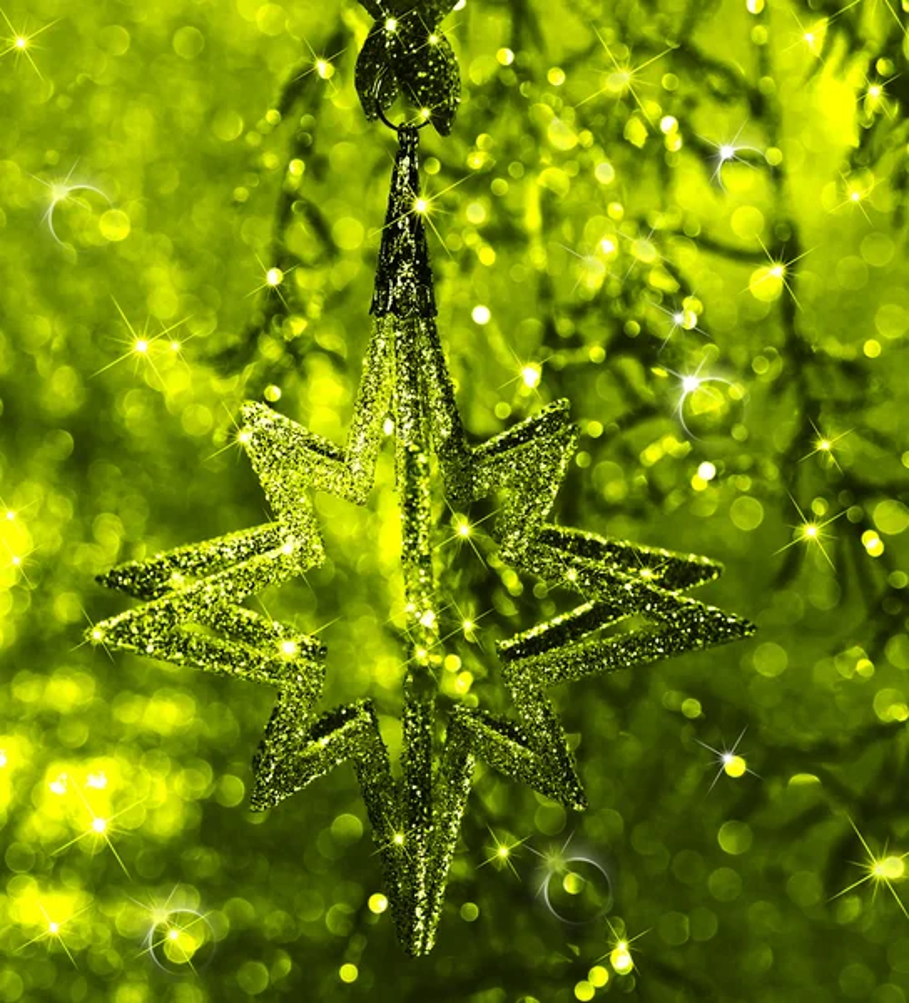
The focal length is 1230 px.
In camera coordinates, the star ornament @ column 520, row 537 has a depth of 19 centimetres.
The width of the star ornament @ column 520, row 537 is 10 centimetres.
